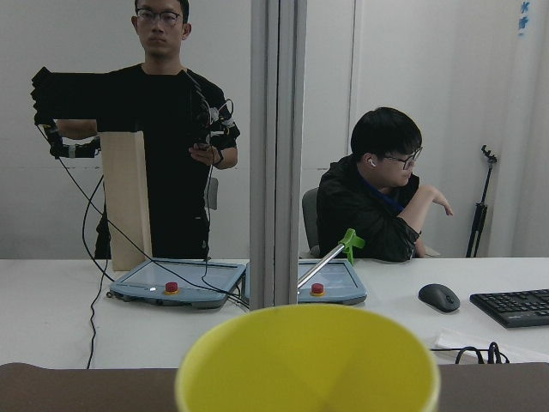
1. What's the camera's distance to point (533, 163)?
Point (533, 163) sits about 212 cm away.
2. I need to know which of point (346, 52) and point (418, 363) is farther from the camera.
point (346, 52)
3. Point (119, 263) vs point (454, 69): is the first one farther from the camera?
Nope.
4. Any idea how far point (454, 69) is from point (418, 363)?
Estimated: 258 cm.
